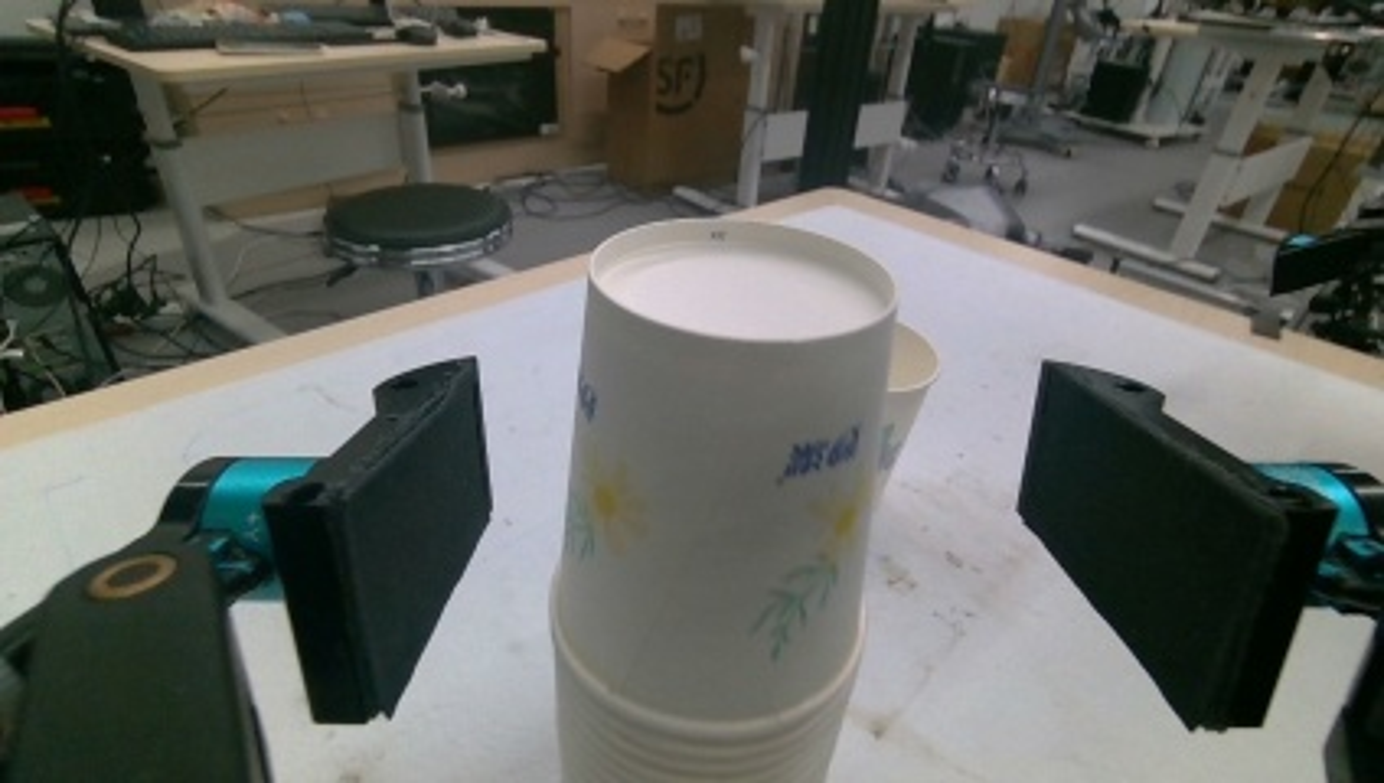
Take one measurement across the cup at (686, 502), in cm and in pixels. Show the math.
Actual span ≈ 5.4 cm
Endpoints: (569, 491), (865, 521)
Span in the image = √((865 - 569)² + (521 - 491)²) = 298 px
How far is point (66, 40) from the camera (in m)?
1.253
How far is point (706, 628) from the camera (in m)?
0.124
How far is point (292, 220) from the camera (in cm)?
225.2
